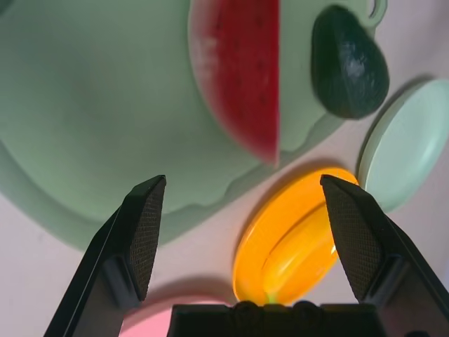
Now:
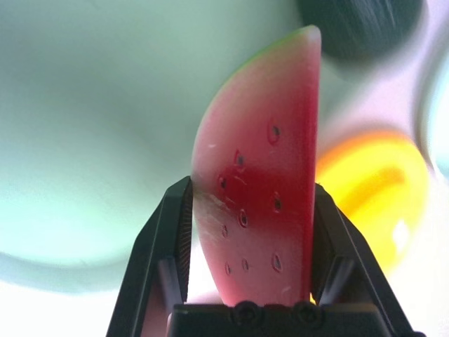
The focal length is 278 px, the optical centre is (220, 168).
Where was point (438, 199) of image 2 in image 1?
hidden
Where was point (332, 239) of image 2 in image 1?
on the gripper
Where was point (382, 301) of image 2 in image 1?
on the gripper
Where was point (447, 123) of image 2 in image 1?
[377, 189]
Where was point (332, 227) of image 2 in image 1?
on the gripper
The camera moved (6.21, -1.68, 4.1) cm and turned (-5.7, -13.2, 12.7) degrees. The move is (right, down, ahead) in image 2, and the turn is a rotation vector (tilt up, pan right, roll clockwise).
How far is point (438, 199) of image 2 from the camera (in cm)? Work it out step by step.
Match in image 1: hidden, so can't triangulate
Depth ≈ 30.4 cm
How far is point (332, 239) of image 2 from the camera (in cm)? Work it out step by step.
Match in image 1: it moves with the camera, so can't triangulate
Depth ≈ 8.1 cm
